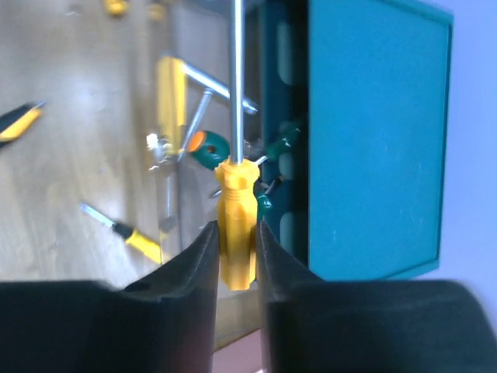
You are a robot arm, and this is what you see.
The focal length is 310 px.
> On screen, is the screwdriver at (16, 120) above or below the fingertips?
Above
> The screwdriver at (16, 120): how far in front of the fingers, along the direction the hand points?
About 0.152m
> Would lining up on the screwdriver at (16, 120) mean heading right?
No
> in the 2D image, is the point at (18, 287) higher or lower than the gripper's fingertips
Lower
